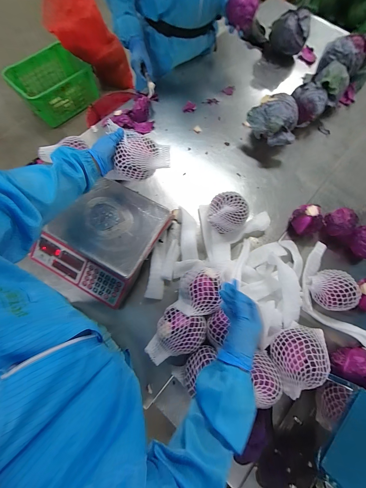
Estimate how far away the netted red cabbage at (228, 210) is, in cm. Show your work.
Edges: (227, 191), (227, 233)
True span ~ 12.7 cm
Span in pixels = 233 - 191 = 42 px
Focal length ~ 210 px
Distance = focal length * true span / span in pixels = 210 * 12.7 / 42 = 63.5 cm
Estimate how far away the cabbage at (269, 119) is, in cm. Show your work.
Edges: (272, 94), (272, 146)
True span ~ 18.7 cm
Span in pixels = 146 - 94 = 52 px
Distance = focal length * true span / span in pixels = 210 * 18.7 / 52 = 75.5 cm
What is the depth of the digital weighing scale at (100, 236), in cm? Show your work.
Edges: (129, 188), (72, 285)
True span ~ 31.7 cm
Span in pixels = sqrt((129 - 72)**2 + (285 - 188)**2) = 113 px
Distance = focal length * true span / span in pixels = 210 * 31.7 / 113 = 58.9 cm
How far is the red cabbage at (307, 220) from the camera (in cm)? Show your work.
Edges: (289, 220), (322, 220)
True span ~ 10.8 cm
Span in pixels = 322 - 289 = 33 px
Distance = focal length * true span / span in pixels = 210 * 10.8 / 33 = 68.7 cm
